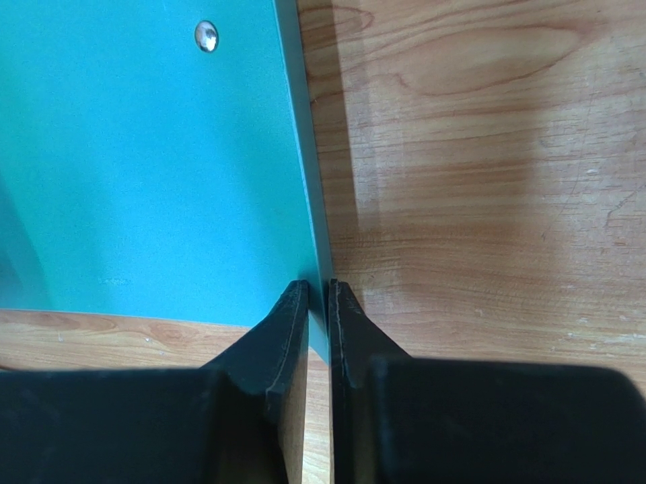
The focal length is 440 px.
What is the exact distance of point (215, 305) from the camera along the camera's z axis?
0.593ft

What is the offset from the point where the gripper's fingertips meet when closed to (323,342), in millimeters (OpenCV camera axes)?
(3, 21, 12)

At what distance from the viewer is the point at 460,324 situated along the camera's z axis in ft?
0.484

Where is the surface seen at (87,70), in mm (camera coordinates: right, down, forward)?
(-85, -62, 154)

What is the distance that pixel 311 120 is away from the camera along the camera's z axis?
0.136 metres

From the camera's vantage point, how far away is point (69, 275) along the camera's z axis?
0.208m

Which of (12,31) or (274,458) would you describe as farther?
(12,31)

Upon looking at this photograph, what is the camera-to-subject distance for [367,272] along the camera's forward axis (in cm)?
15.3

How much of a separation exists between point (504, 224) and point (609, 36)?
53mm

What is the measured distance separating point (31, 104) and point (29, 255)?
3.19 inches

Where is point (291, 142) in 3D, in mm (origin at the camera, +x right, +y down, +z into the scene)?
(-10, -32, 138)

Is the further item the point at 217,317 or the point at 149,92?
the point at 217,317

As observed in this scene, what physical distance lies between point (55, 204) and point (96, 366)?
10.1 centimetres

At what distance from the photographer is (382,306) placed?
15.6 centimetres

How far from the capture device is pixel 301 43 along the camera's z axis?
0.418 ft

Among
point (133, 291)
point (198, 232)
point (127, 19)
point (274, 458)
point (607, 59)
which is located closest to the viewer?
point (274, 458)

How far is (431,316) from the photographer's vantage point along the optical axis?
0.494 feet

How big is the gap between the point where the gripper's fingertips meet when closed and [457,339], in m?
0.052

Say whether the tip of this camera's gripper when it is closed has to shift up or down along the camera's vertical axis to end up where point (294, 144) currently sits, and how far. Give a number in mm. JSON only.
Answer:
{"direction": "up", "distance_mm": 48}

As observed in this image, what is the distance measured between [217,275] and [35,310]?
0.457ft

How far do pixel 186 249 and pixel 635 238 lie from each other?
15.1 cm

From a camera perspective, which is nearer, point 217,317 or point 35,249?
point 217,317

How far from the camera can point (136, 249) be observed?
0.184 metres

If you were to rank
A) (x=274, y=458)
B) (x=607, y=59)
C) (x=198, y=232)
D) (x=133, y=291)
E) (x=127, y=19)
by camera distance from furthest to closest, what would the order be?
(x=133, y=291) → (x=198, y=232) → (x=127, y=19) → (x=607, y=59) → (x=274, y=458)

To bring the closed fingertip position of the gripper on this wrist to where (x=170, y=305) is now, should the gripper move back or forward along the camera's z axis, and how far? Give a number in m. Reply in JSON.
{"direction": "forward", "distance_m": 0.041}

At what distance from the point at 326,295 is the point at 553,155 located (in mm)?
80

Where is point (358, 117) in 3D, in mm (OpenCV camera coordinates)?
(11, -38, 131)
